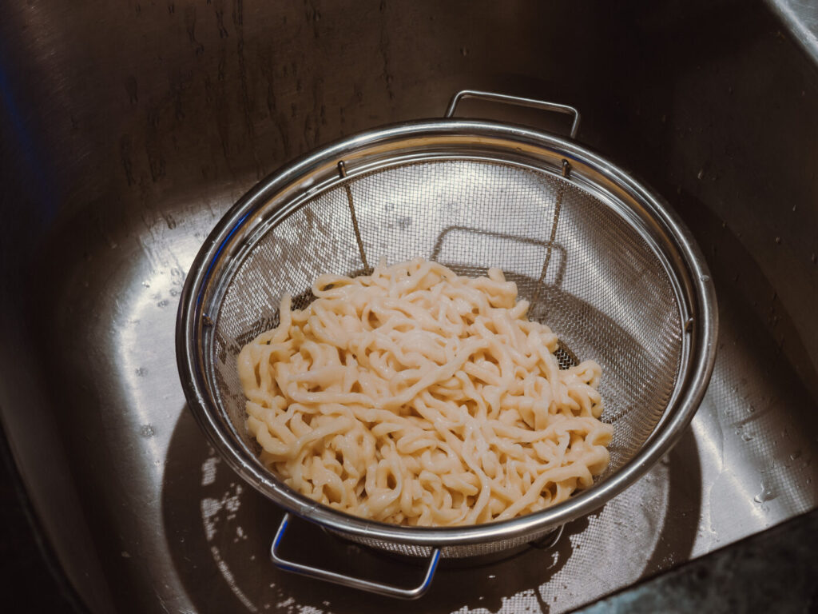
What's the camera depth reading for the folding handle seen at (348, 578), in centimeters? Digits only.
41.9

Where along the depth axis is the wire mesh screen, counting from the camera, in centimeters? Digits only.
58.0

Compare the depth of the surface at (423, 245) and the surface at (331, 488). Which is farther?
surface at (423, 245)

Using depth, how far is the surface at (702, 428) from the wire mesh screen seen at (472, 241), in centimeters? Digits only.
14.8

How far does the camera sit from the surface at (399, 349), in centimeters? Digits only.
50.7

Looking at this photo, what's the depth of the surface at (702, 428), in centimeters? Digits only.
54.2

